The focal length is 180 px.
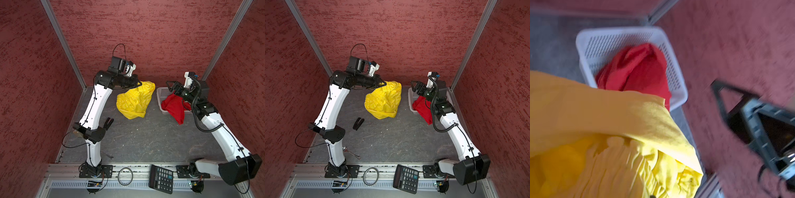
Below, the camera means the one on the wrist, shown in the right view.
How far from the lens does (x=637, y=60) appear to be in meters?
0.498

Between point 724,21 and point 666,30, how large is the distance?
25.6cm

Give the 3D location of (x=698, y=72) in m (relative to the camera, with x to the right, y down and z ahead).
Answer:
(0.143, -0.103, 0.776)

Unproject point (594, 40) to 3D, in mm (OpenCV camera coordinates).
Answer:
(-182, -144, 455)

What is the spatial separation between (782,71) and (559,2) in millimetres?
701

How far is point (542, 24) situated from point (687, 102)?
0.619 m

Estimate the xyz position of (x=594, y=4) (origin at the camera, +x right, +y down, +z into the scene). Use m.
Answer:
(-0.227, -0.293, 0.573)

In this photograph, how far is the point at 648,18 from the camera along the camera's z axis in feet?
2.652

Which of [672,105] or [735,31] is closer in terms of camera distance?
[672,105]

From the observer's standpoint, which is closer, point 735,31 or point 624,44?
point 624,44

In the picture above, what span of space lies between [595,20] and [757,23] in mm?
525

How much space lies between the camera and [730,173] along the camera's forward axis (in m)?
0.792

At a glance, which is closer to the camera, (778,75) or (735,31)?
(778,75)

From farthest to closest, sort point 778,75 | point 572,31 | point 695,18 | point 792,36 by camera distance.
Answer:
point 695,18 → point 778,75 → point 792,36 → point 572,31

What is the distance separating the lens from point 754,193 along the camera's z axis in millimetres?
748

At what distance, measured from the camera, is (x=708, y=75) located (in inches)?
29.57

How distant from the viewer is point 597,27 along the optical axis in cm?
58.1

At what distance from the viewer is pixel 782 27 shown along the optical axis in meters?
0.579

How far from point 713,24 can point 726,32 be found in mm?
59

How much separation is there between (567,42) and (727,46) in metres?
0.543

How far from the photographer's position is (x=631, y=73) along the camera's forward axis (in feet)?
1.651

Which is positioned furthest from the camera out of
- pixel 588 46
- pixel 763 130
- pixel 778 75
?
pixel 778 75

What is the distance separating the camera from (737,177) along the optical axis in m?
0.775
